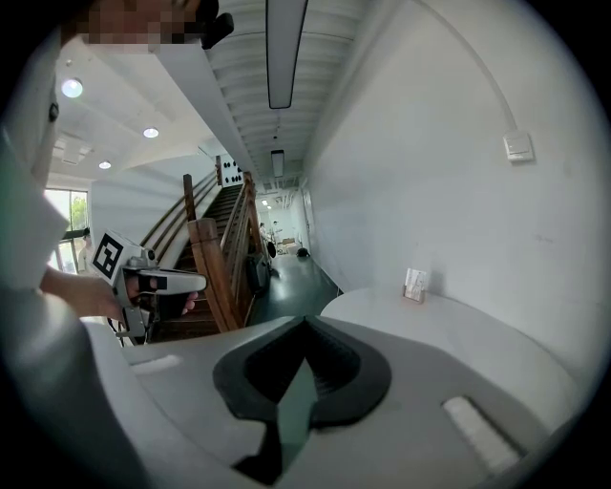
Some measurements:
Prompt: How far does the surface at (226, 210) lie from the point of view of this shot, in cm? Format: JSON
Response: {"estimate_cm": 318.1}

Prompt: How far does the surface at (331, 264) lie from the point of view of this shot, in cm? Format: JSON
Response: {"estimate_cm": 241.4}

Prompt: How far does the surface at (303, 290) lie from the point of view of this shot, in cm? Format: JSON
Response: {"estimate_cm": 244.8}

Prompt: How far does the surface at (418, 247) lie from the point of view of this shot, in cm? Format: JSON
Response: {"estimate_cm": 66.3}

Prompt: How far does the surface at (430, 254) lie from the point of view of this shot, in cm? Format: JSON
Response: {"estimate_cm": 59.4}

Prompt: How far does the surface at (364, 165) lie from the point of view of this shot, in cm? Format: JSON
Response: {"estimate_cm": 100.3}

